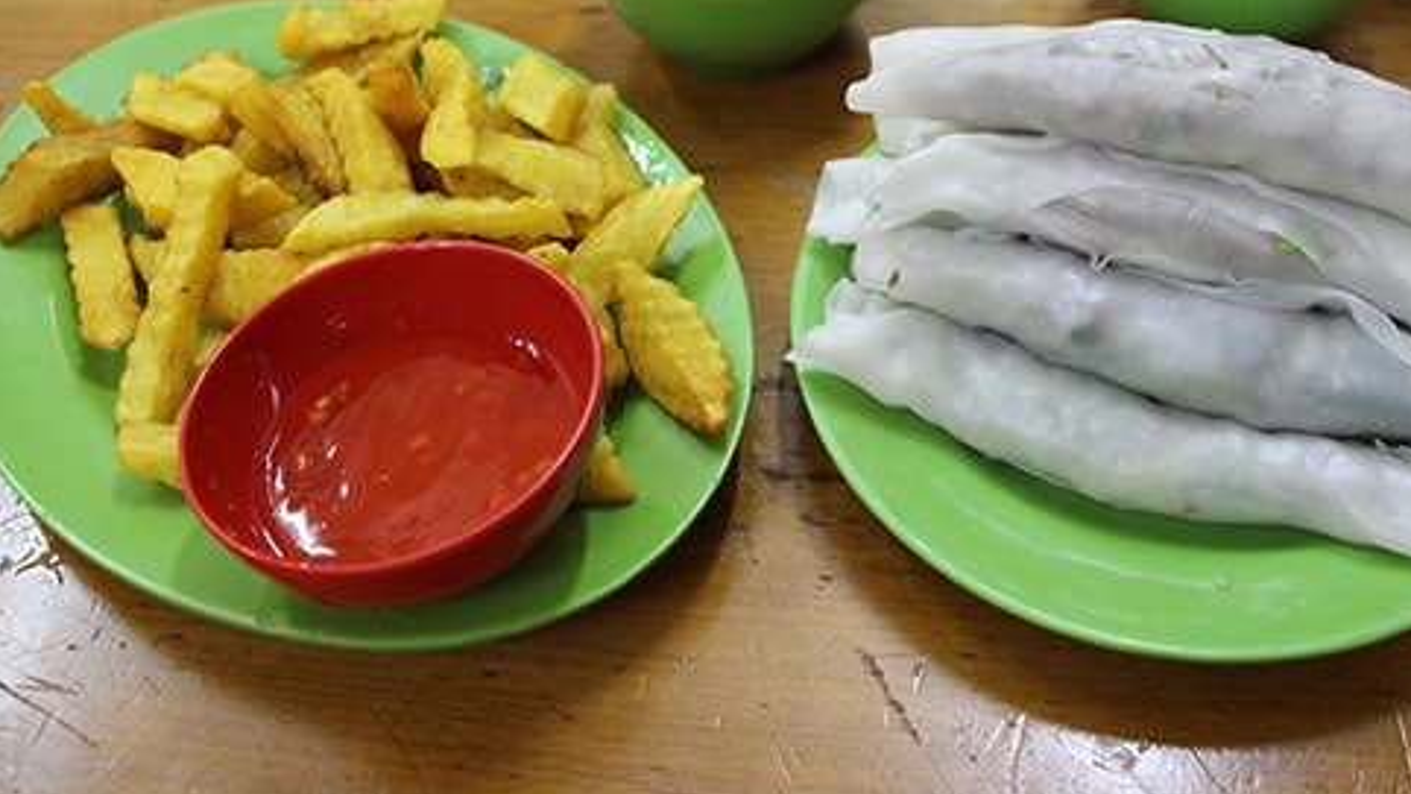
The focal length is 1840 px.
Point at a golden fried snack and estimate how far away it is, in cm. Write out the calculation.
Location: (180, 291)
Opposite edges: (139, 423), (221, 147)
Apparent span = sqrt((221 - 139)^2 + (423 - 147)^2) = 288 px
Actual span ≈ 7.1 cm
Depth = focal length * actual span / apparent span = 1840 * 7.1 / 288 = 45.4 cm
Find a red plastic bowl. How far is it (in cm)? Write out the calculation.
Location: (396, 423)
Opposite edges: (197, 511), (595, 335)
Apparent span = sqrt((595 - 197)^2 + (511 - 335)^2) = 435 px
Actual span ≈ 10.1 cm
Depth = focal length * actual span / apparent span = 1840 * 10.1 / 435 = 42.7 cm
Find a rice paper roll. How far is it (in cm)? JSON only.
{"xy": [1195, 235], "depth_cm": 44.2}
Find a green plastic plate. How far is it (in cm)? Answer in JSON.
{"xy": [153, 522], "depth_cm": 43.3}
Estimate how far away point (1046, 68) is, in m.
0.460
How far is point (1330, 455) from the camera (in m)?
0.424
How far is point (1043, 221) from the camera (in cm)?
45.3
